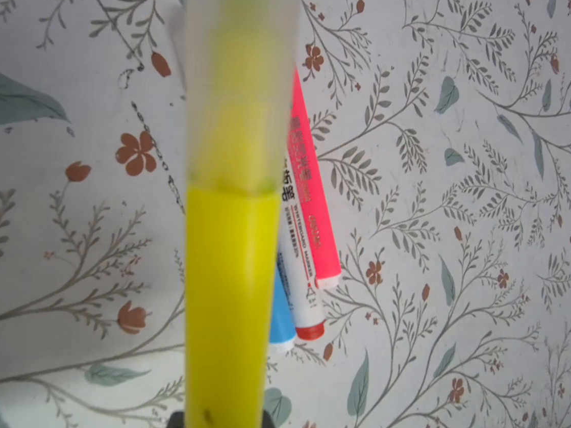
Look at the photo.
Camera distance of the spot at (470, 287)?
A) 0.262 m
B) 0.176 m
A) 0.262 m
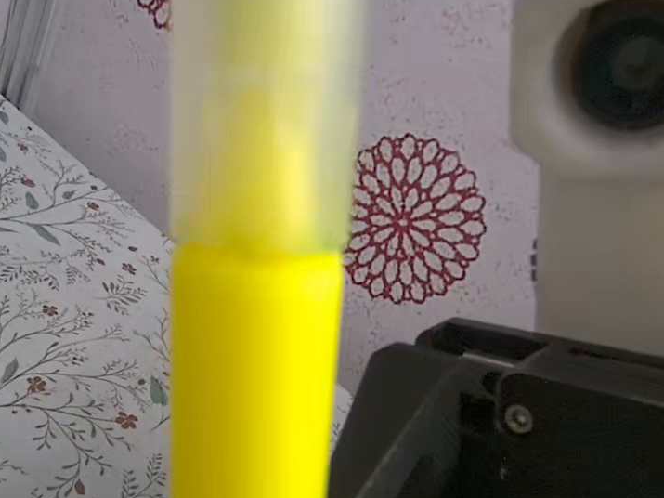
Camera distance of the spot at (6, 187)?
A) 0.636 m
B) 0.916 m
A) 0.636 m
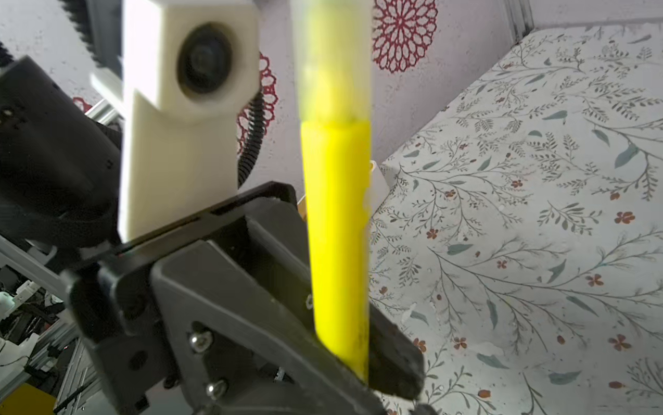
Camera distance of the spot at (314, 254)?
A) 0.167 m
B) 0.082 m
B) 0.082 m
